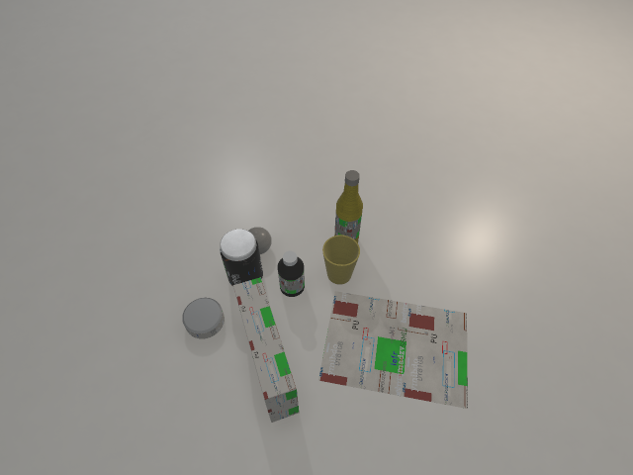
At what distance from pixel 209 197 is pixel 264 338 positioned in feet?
1.73

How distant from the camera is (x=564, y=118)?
4.564 feet

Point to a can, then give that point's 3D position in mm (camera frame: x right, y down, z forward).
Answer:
(203, 318), at (-240, 171, 947)

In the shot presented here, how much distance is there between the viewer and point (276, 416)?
0.83m

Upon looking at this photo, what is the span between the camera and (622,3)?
1819 mm

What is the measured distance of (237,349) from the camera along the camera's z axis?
94.2 cm

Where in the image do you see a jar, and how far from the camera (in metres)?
(240, 256), 0.922 metres

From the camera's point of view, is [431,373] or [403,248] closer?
[431,373]

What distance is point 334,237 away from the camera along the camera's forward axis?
1.00 meters

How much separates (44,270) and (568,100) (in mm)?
1597

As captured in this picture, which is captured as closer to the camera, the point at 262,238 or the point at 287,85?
the point at 262,238

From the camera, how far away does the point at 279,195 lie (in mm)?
1199

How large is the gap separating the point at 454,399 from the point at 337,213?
1.485ft

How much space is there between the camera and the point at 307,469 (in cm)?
80.8

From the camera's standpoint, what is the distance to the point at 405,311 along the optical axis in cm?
99.6

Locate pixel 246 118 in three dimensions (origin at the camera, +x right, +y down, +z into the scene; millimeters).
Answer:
(-217, -370, 1388)

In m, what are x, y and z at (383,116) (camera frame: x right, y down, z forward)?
(0.209, -0.379, 1.395)

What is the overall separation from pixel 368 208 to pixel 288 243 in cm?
23.6

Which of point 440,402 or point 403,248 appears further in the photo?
point 403,248
